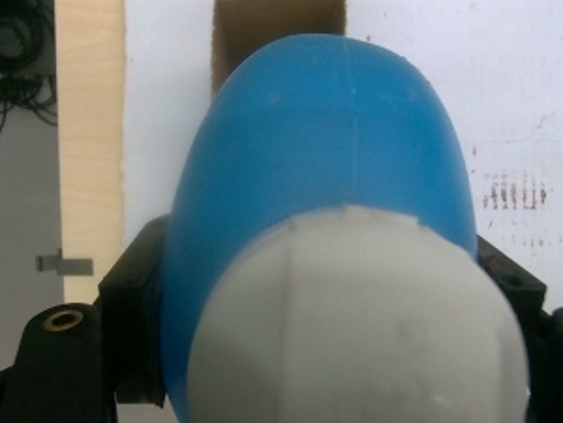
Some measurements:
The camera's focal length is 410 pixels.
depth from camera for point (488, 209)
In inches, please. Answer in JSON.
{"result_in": 19.0}
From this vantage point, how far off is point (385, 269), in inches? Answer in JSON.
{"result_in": 2.6}
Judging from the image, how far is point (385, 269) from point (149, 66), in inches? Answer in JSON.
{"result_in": 18.4}
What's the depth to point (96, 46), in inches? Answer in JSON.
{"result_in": 18.6}
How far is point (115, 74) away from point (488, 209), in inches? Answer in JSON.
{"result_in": 18.3}
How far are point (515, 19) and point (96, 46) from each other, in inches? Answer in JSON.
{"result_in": 18.9}
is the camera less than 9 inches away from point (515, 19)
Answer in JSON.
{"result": false}
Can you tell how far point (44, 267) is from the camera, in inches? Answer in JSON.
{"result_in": 20.2}
